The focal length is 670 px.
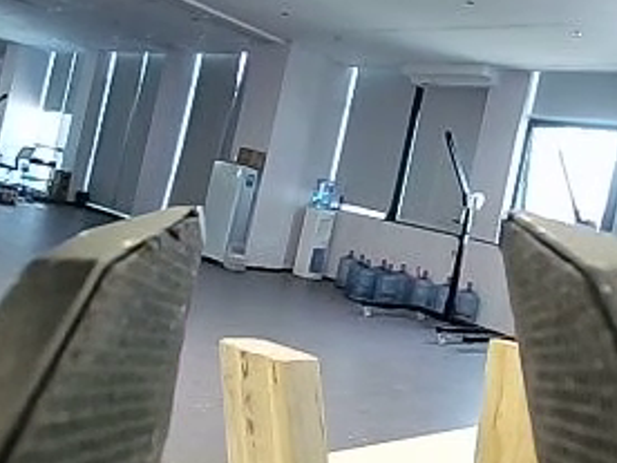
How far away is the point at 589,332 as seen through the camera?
6.7 cm

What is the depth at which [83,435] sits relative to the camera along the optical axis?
0.229ft

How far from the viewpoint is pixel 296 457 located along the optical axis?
0.197 meters

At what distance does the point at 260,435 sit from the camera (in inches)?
7.88

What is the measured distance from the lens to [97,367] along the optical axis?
7.1 centimetres

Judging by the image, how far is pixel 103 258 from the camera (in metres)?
0.075

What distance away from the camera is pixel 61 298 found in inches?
2.76

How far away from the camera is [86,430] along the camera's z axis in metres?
0.070

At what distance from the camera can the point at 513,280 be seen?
3.52 inches

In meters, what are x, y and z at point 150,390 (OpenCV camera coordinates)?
(-0.019, 0.019, 0.084)
